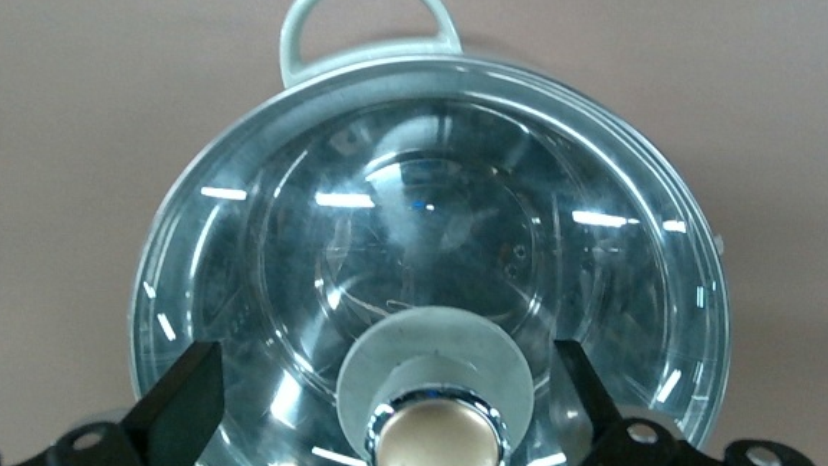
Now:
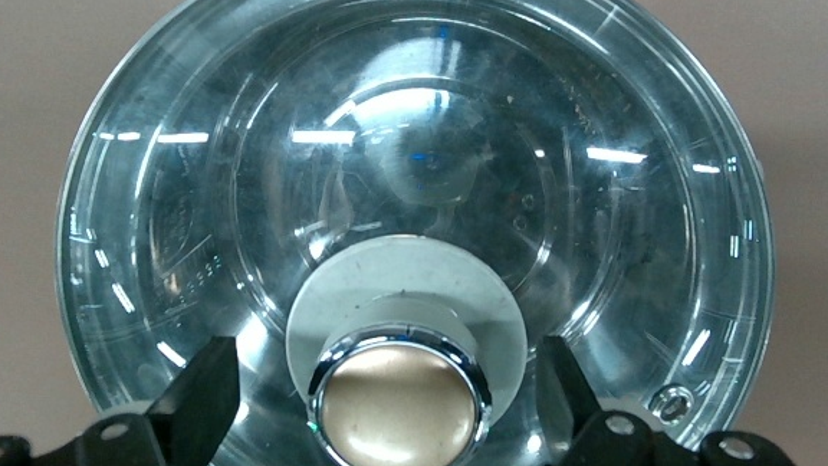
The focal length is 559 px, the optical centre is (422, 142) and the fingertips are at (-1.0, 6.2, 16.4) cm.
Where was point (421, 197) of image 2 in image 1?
[426, 250]
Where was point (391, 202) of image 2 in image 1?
[400, 254]
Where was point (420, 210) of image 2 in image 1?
[425, 261]
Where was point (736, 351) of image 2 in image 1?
[702, 390]
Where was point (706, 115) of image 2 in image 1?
[671, 194]
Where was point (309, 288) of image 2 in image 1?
[359, 348]
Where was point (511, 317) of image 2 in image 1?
[522, 372]
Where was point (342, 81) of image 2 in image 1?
[361, 152]
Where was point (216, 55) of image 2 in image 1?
[273, 144]
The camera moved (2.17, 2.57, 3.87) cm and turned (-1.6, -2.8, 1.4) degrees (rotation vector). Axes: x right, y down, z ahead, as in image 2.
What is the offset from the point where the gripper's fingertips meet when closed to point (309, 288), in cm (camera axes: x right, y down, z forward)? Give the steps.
Match in image 1: (359, 348)
Lens distortion: small
With the camera's turn undone = (359, 348) rotated by (1.6, 2.8, -1.4) degrees = (392, 331)
Disparity in x = 392 - 309 = 83 px
Pixels from centre = 392 - 422 = -30 px
Depth = (focal length × move right - pixels from centre × move ahead) / disparity = (559 × 2.17 - (-30) × 3.87) / 83 = (1213.03 - (-116.1)) / 83 = 1329.13 / 83 = 16.0 cm
Right of the camera = (x - centre x) × depth / focal length = (309 - 422) × 16.0 / 559 = -3.2 cm
Down from the camera = (y - centre y) × depth / focal length = (288 - 142) × 16.0 / 559 = 4.2 cm
From the fingertips = (right, down, depth) - fingertips = (-3.2, 4.2, 16.0) - (-1.0, 6.2, 16.4) = (-2.2, -2.0, -0.4) cm
Is that point where the fingertips would close? no
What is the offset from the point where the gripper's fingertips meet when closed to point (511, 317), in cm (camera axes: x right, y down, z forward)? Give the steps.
Match in image 1: (522, 372)
Lens distortion: small
With the camera's turn undone = (522, 372) rotated by (1.6, 2.8, -1.4) degrees = (555, 353)
Disparity in x = 555 - 511 = 44 px
Pixels from centre = 555 - 422 = 133 px
Depth = (focal length × move right - pixels from centre × move ahead) / disparity = (559 × 2.17 - 133 × 3.87) / 44 = (1213.03 - 514.71) / 44 = 698.32 / 44 = 15.9 cm
Right of the camera = (x - centre x) × depth / focal length = (511 - 422) × 15.9 / 559 = 2.5 cm
Down from the camera = (y - centre y) × depth / focal length = (317 - 142) × 15.9 / 559 = 5.0 cm
From the fingertips = (right, down, depth) - fingertips = (2.5, 5.0, 15.9) - (-1.0, 6.2, 16.4) = (3.5, -1.2, -0.5) cm
Is that point where the fingertips would close? maybe
